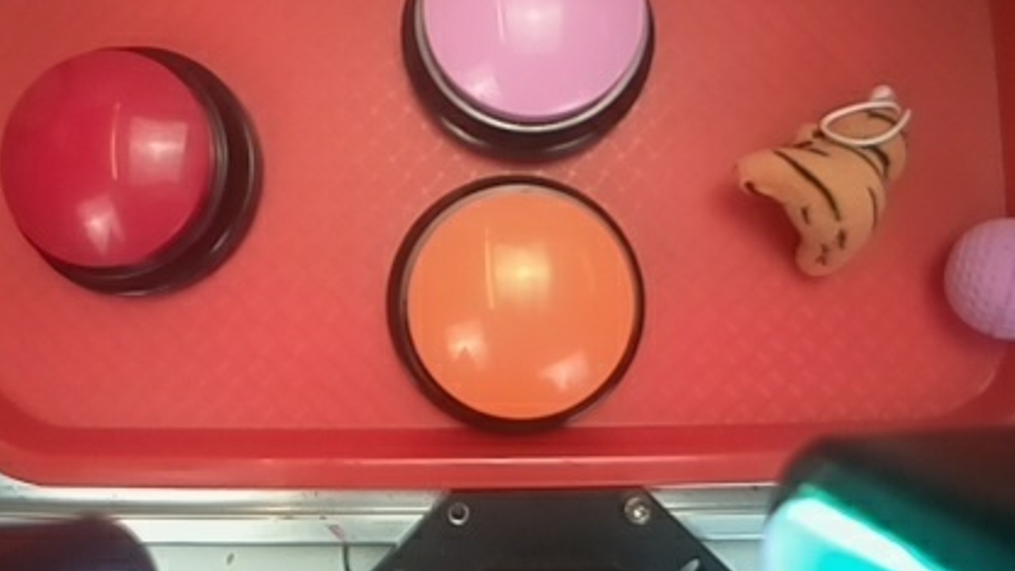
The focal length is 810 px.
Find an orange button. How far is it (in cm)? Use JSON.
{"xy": [516, 301], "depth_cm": 24.9}
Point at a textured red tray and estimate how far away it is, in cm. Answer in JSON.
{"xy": [179, 391], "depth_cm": 28.0}
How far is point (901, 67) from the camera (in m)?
0.291
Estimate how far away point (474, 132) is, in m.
0.269
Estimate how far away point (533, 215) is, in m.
0.252
